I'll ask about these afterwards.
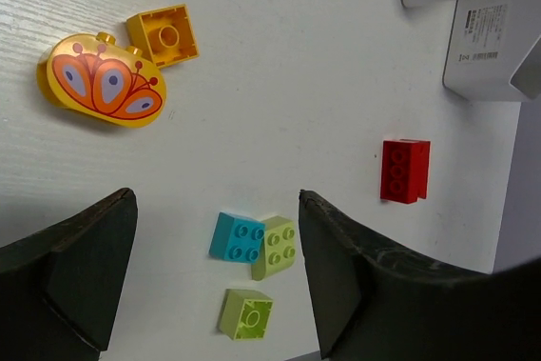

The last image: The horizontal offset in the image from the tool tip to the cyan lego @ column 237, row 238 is 10 mm right.
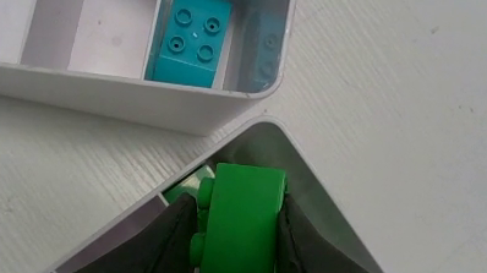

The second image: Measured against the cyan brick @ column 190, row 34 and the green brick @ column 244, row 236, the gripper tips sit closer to the green brick.
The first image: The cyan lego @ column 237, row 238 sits 270 mm from the camera.
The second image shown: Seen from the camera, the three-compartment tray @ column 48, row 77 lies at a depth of 198 mm.
